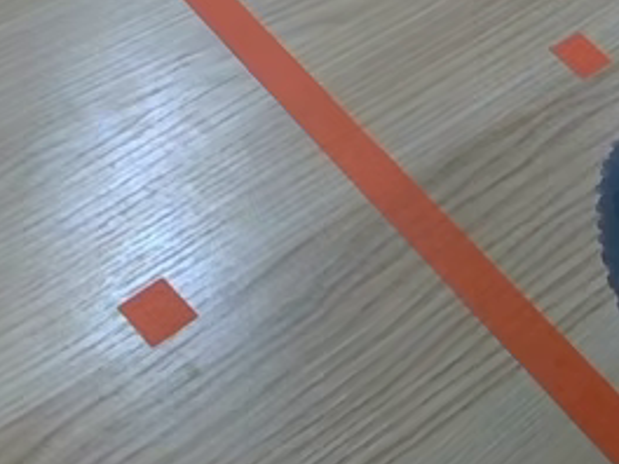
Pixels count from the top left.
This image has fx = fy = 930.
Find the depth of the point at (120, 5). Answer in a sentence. It's roughly 385 mm from the lens.
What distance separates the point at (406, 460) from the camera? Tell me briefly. About 307 mm from the camera.
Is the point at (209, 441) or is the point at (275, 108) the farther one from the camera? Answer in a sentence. The point at (275, 108) is deeper.
